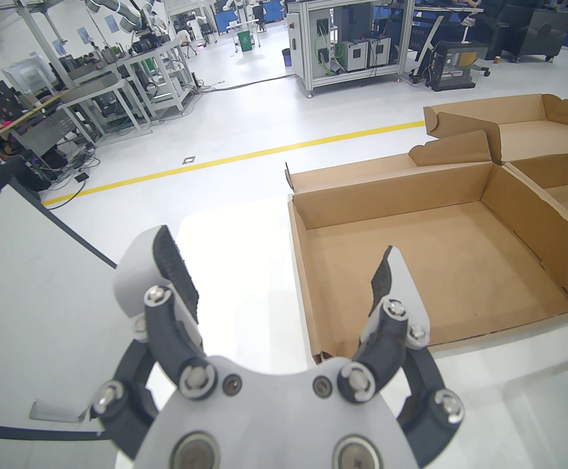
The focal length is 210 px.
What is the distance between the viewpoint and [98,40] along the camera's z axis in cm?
376.4

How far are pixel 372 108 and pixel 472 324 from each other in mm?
2577

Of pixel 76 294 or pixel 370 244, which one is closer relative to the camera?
pixel 370 244

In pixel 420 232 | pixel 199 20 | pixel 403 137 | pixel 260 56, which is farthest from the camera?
pixel 199 20

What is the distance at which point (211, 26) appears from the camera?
5238 mm

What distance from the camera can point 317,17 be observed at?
213.6 centimetres

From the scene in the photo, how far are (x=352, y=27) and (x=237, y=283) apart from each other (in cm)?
374.2

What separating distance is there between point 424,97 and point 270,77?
2417mm

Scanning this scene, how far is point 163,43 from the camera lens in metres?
2.901

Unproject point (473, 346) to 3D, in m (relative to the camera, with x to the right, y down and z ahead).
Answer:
(0.210, 0.117, 0.211)

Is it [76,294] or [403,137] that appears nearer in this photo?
[76,294]

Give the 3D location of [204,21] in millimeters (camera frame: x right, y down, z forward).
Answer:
(-1824, -5436, 4974)

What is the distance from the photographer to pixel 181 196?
1.771 meters

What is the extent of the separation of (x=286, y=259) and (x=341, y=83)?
3.359 metres

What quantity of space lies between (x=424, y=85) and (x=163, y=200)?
3.167m

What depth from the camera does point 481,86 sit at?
2.203 m

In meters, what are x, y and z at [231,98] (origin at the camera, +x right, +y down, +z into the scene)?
(-0.696, -2.119, 3.171)

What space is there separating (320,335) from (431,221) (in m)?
0.265

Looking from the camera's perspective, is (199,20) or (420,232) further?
(199,20)

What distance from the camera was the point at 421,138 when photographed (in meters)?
1.694

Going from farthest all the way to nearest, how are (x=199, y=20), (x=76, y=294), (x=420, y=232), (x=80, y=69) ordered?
1. (x=199, y=20)
2. (x=80, y=69)
3. (x=76, y=294)
4. (x=420, y=232)

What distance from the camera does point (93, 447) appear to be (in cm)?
39.1

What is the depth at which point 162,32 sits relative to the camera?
2.921m
